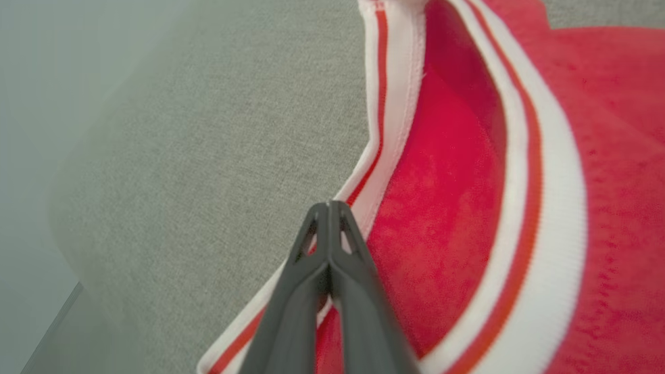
From where the camera stands, is the spot at pixel [67, 136] or the spot at pixel [229, 174] closer?
Answer: The spot at pixel [229, 174]
Depth-wise, which is further back, the spot at pixel [32, 185] or the spot at pixel [217, 82]?
Answer: The spot at pixel [32, 185]
What's the depth to the spot at pixel [313, 197]? Give it in cm.
Answer: Approx. 16.1 cm
